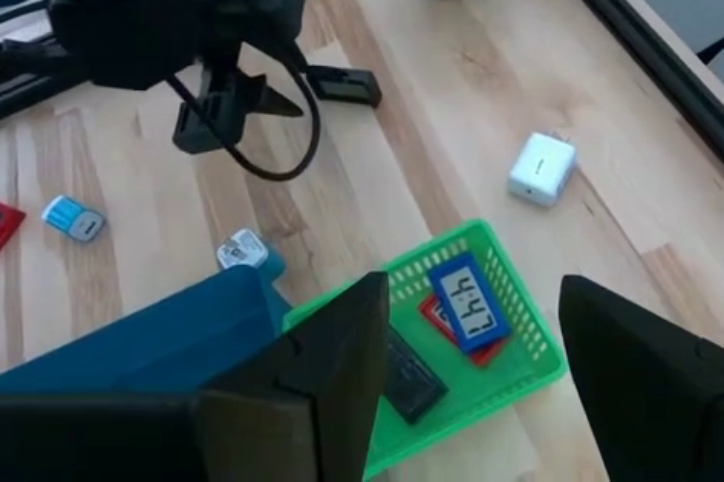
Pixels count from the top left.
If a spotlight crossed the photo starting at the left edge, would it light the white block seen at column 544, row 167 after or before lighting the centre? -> after
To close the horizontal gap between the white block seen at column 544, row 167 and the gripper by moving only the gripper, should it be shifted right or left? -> right
